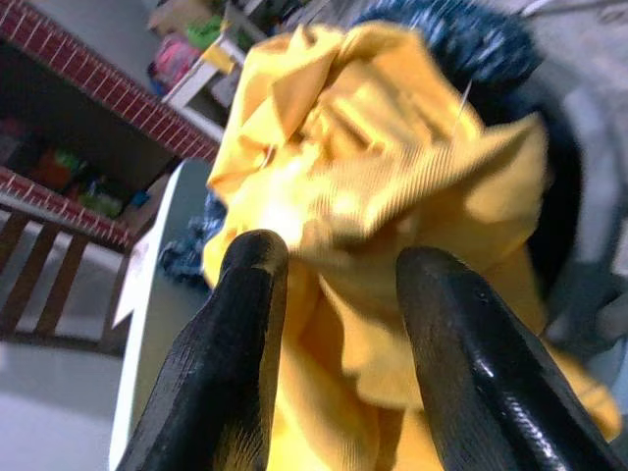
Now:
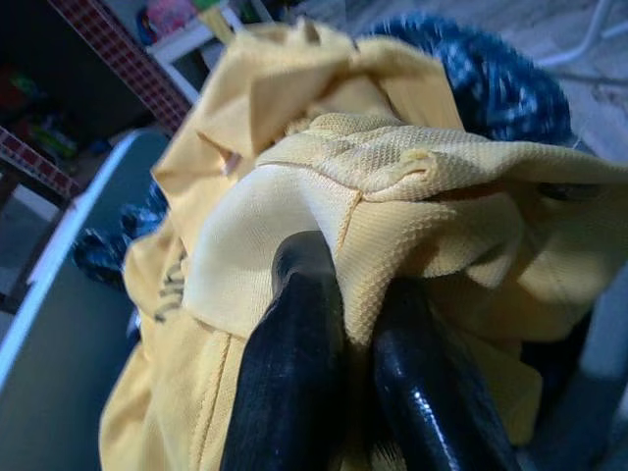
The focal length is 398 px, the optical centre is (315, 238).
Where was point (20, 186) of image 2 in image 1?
[88, 245]
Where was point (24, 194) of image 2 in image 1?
[92, 252]
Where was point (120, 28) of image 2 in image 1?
[135, 88]
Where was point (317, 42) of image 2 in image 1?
[314, 41]
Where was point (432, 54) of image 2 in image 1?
[409, 23]
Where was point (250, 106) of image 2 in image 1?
[275, 105]
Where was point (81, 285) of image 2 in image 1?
[173, 291]
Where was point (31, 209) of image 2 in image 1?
[101, 263]
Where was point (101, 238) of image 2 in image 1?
[180, 249]
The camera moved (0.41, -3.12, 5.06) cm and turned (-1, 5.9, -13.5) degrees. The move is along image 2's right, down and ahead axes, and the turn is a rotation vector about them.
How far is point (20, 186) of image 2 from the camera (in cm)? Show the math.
In image 1: (88, 245)
Lens distortion: small
With the camera's turn undone = (88, 245) rotated by (1, -5.9, 13.5) degrees = (36, 176)
Parallax in x = 36 - 20 = 16 px
Pixels from centre = 36 - 315 = -279 px
Depth = (focal length * move right - pixels from centre * move ahead) / parallax = (398 * 0.41 - (-279) * 5.06) / 16 = (163.18 - (-1411.74)) / 16 = 1574.92 / 16 = 98.4 cm
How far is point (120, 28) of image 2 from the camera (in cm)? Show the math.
In image 1: (135, 88)
Lens distortion: small
With the camera's turn undone = (135, 88) rotated by (1, -5.9, 13.5) degrees = (126, 27)
Parallax in x = 126 - 120 = 6 px, too small to triangulate
Depth by eye ~ 146.5 cm
